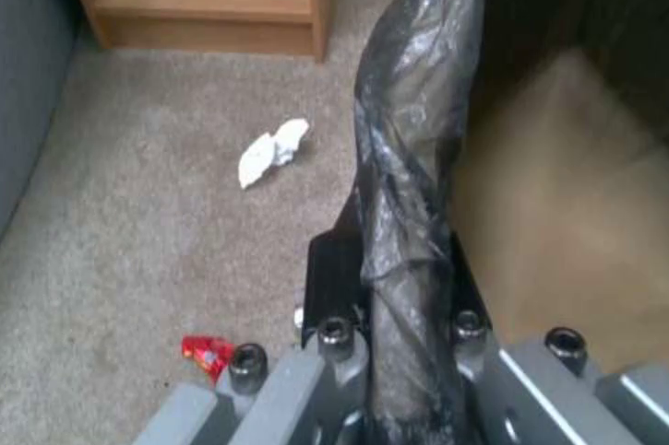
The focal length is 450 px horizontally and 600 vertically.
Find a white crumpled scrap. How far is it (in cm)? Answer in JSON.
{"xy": [273, 149], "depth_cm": 65.4}
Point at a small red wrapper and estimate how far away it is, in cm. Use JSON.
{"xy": [207, 354], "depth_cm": 51.8}
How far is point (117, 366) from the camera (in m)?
0.529
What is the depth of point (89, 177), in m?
0.678
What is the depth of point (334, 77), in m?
0.759
